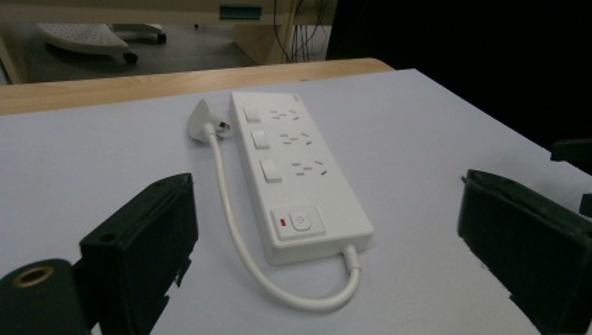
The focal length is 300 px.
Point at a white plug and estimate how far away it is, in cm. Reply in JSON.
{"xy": [205, 115], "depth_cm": 29.5}
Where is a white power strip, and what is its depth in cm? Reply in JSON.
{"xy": [312, 215], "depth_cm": 24.0}
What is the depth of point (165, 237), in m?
0.074
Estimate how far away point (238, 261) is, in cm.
22.6
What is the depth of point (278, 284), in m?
0.219
